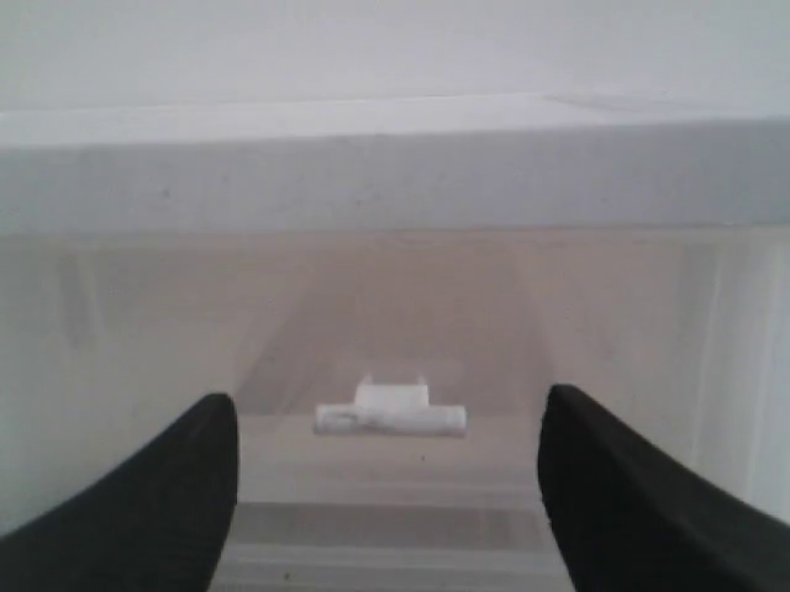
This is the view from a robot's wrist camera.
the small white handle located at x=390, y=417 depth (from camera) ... 5 in
